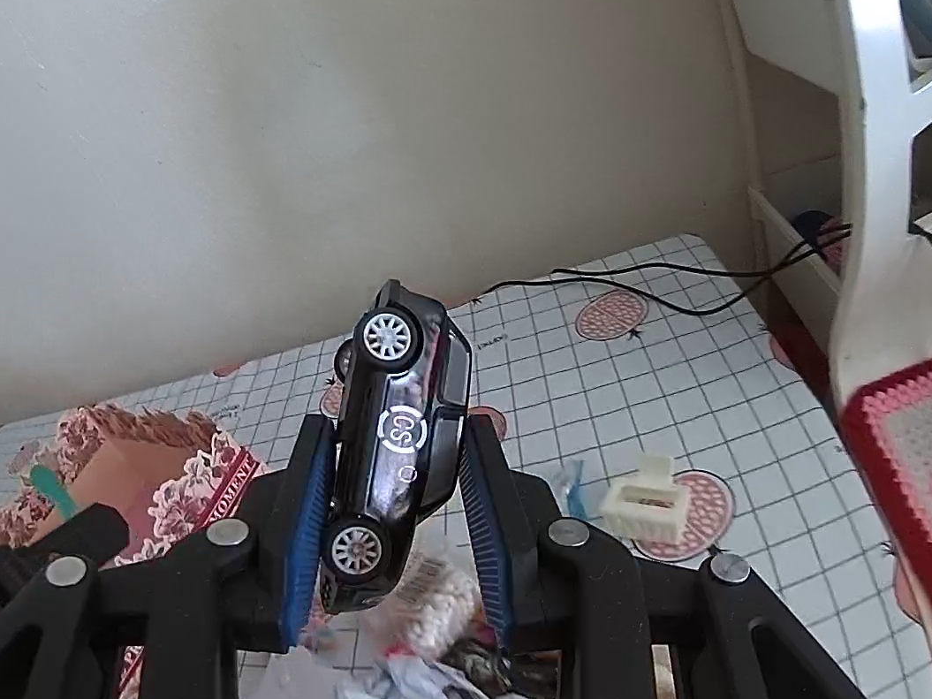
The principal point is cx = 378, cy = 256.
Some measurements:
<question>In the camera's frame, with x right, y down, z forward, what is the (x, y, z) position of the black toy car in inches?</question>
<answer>(0.1, 0.6, 4.3)</answer>
